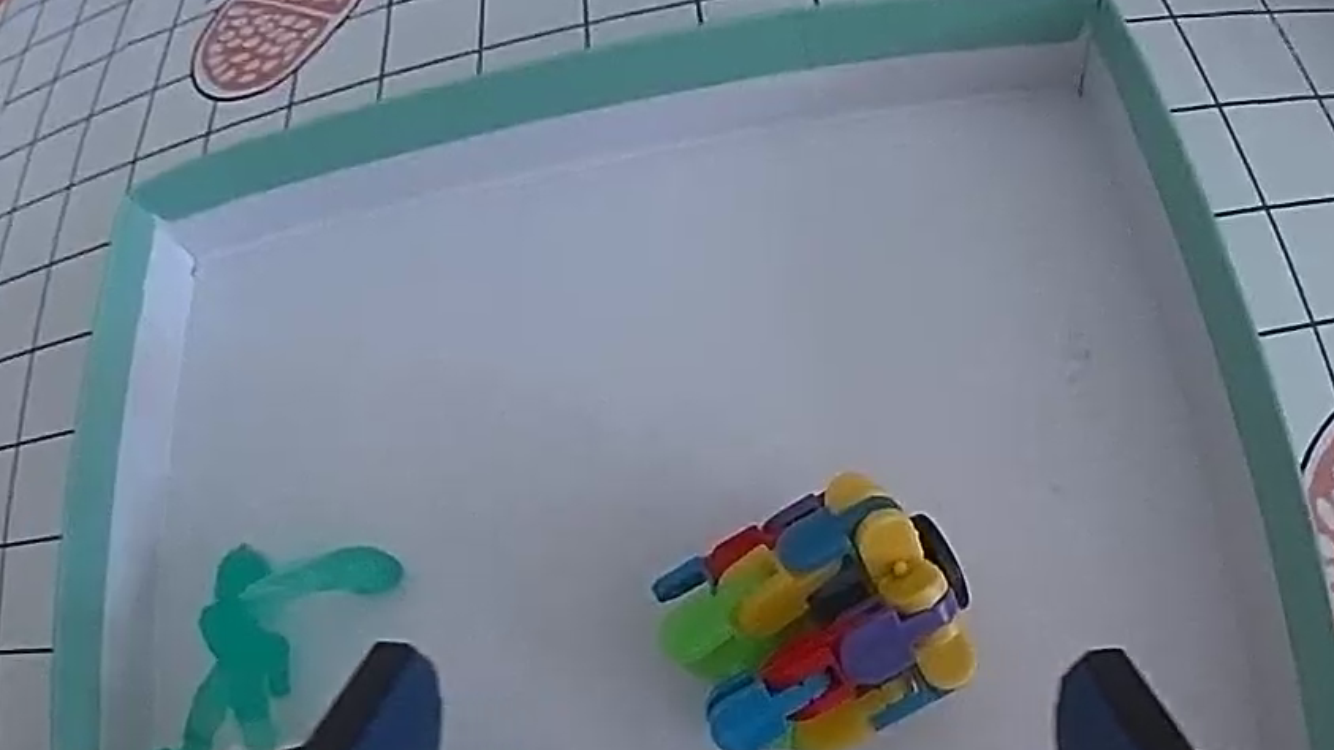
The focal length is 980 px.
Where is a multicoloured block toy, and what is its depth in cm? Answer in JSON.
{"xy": [822, 630], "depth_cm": 13.6}
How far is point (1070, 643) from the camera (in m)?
0.16
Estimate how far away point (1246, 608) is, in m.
0.15
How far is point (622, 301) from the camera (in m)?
0.20
